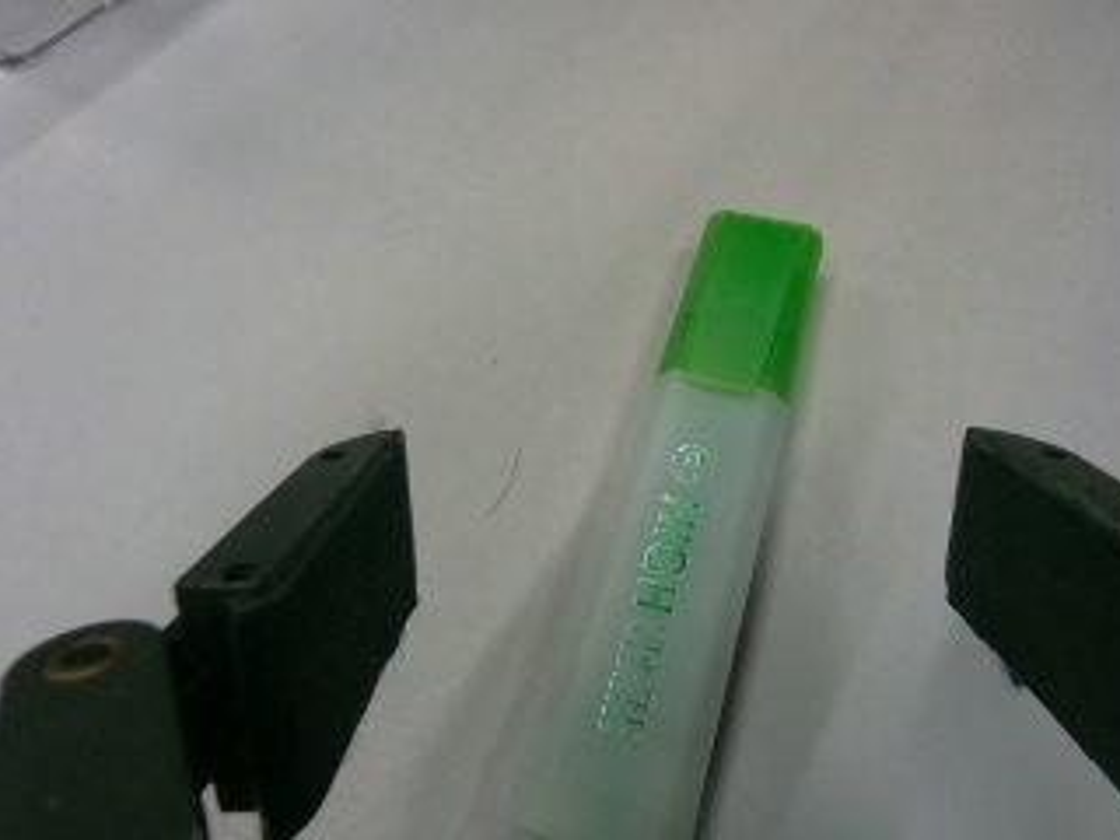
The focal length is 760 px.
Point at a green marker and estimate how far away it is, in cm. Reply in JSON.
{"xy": [614, 789], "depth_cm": 9.8}
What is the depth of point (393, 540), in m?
0.087
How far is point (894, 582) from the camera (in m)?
0.124
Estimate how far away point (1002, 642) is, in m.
0.087
